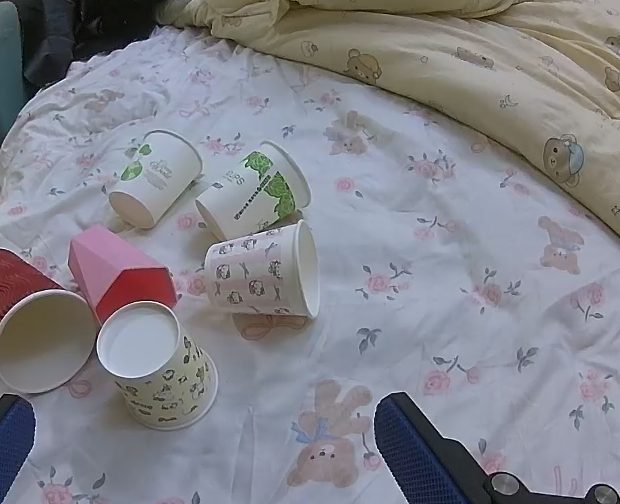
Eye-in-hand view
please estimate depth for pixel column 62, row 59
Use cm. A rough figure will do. 64
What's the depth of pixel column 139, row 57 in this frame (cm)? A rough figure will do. 67
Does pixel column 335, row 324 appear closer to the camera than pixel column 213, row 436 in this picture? nope
